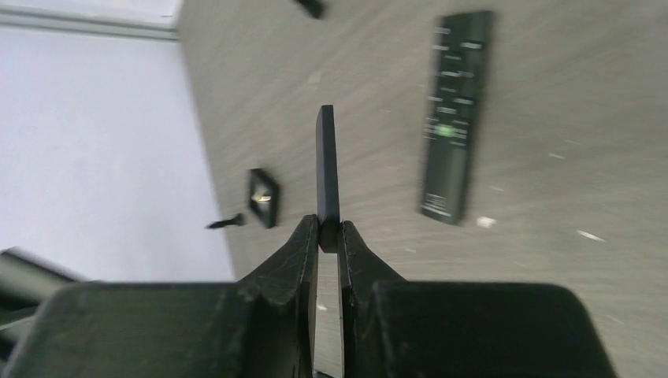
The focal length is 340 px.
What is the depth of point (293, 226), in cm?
48.0
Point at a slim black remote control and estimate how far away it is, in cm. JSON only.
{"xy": [465, 27], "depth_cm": 22.5}
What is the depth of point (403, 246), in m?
0.32
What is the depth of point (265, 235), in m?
0.55
